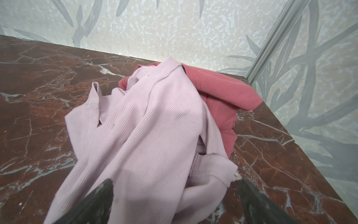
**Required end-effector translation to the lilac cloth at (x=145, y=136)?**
Left: 0.026 meters; up: 0.015 meters; forward: 0.036 meters.

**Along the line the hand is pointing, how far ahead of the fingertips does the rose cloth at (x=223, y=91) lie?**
0.103 meters.

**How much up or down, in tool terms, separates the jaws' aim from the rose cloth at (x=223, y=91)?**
Up: 0.035 meters.

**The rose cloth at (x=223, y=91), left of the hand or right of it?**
Right.

